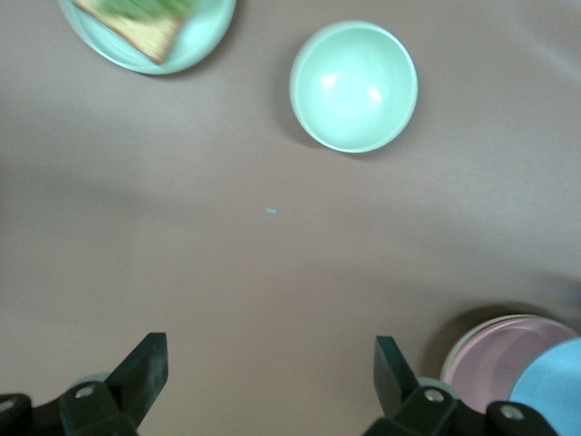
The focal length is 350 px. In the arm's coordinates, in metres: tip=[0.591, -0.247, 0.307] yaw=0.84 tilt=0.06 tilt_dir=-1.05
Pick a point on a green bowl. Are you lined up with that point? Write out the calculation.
Green bowl: at (354, 86)
Going straight down, the gripper lands at: (290, 235)
Gap right in the picture ≈ 0.081 m
Gap up in the picture ≈ 0.183 m
Picture right, in the arm's axes = (cos(yaw), sin(yaw)) = (cos(0.84), sin(0.84)) = (0.667, 0.745)
Picture up, in the arm's axes = (-sin(yaw), cos(yaw)) = (-0.745, 0.667)
Move = gap right · picture right + gap up · picture up = 0.081 · (0.667, 0.745) + 0.183 · (-0.745, 0.667) = (-0.082, 0.182) m
New position = tip + move = (0.591, -0.247) + (-0.082, 0.182) = (0.509, -0.065) m
Length of the move = √((-0.082)² + 0.182²) = 0.200 m
Lined up (within 0.02 m)? 0.200 ≥ 0.02, so no
